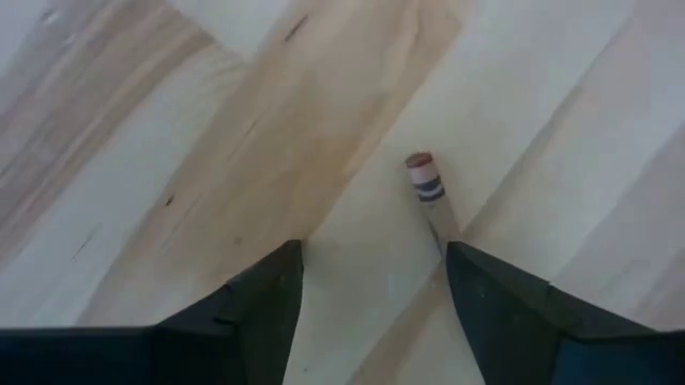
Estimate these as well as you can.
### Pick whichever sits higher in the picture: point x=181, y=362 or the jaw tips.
The jaw tips.

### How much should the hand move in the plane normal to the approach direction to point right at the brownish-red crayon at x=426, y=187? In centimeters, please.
Right by 1.5 centimeters, then up by 2.0 centimeters.

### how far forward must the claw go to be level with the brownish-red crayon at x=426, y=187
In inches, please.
0.3 inches.

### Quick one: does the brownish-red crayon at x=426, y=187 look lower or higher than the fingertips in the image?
Higher.

